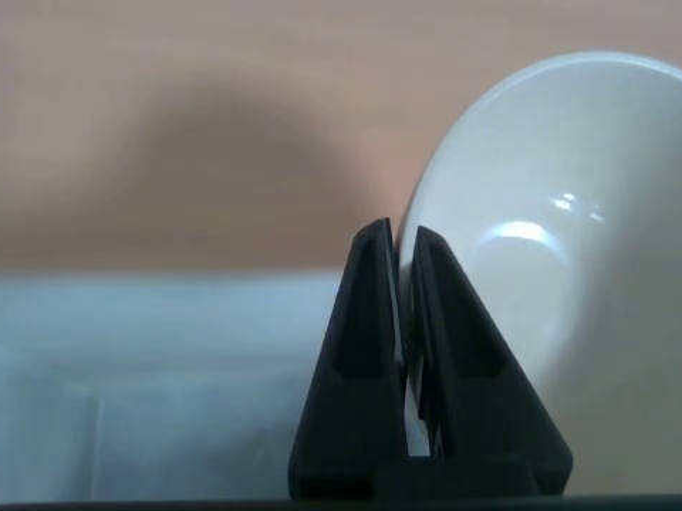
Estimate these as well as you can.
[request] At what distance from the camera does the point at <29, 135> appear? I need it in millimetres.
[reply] 242 millimetres
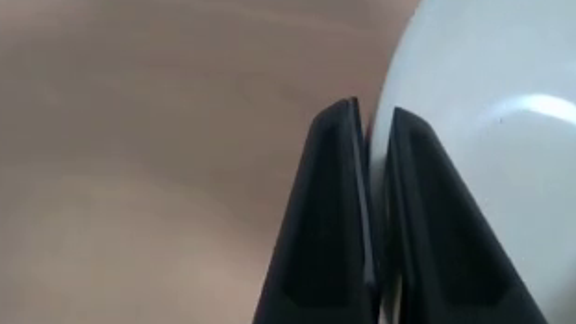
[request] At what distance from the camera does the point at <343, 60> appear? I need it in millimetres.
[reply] 253 millimetres
